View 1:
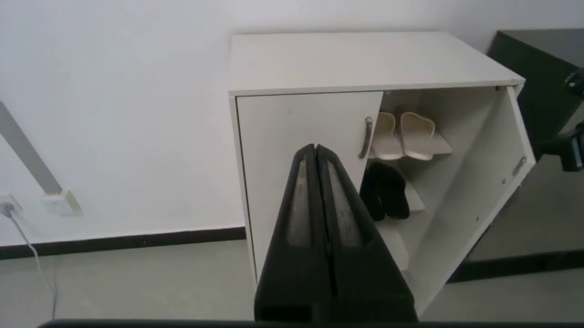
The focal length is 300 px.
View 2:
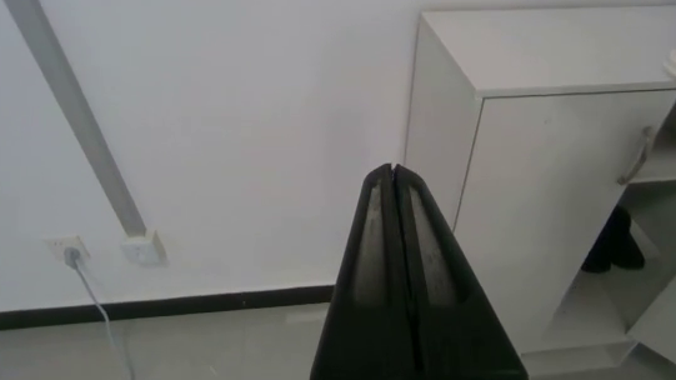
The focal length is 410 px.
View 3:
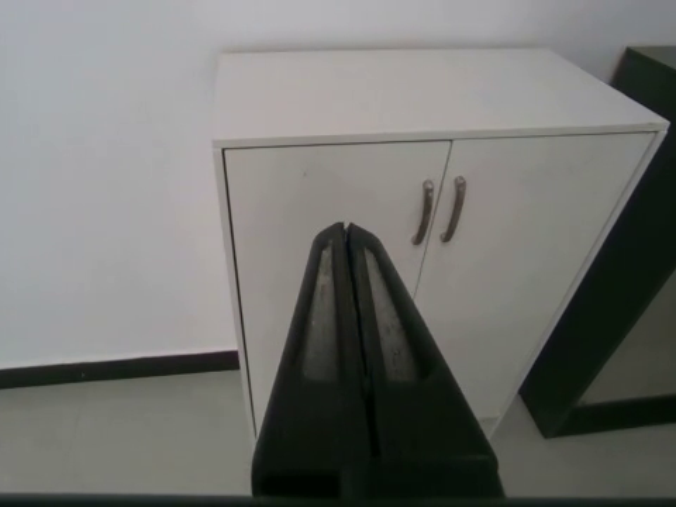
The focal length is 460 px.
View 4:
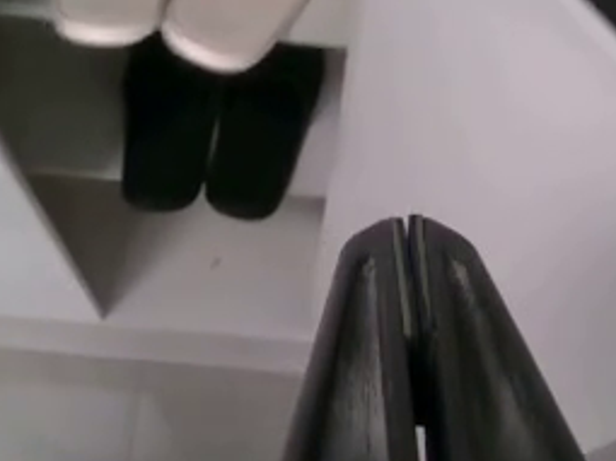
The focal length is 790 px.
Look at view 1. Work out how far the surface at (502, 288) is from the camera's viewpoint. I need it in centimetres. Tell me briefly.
Close to 111.7 cm.

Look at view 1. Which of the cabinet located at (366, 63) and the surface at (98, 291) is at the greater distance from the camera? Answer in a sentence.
That would be the surface at (98, 291).

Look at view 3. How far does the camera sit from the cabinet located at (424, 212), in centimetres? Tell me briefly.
About 55.9 cm from the camera.

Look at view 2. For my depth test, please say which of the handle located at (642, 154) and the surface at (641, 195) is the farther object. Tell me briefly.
The surface at (641, 195), I'd say.

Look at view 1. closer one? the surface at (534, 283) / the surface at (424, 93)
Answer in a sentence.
It looks like the surface at (424, 93) is nearer.

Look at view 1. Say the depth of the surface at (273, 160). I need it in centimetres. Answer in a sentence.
The camera is 55.4 cm from the surface at (273, 160).

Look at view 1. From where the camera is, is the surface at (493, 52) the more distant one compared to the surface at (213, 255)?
No

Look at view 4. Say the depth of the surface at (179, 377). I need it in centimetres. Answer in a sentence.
The surface at (179, 377) sits about 104.7 cm away.

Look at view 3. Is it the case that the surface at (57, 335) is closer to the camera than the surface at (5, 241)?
No

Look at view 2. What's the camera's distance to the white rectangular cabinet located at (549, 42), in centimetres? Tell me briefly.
About 53.5 cm.

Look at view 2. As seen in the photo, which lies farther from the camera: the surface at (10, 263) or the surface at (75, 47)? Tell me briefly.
Farther: the surface at (10, 263)

